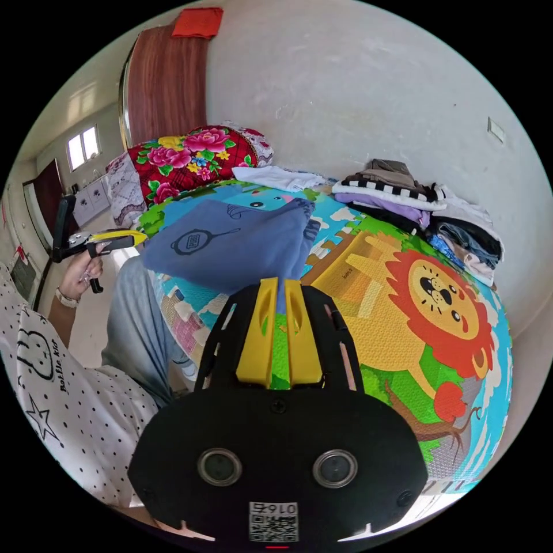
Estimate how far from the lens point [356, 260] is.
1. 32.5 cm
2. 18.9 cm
1. 32.5 cm

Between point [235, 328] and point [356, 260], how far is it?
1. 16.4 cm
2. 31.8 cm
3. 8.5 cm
2. 31.8 cm

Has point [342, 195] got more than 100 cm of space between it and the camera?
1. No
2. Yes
1. No

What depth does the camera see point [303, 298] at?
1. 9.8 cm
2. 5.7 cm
1. 9.8 cm

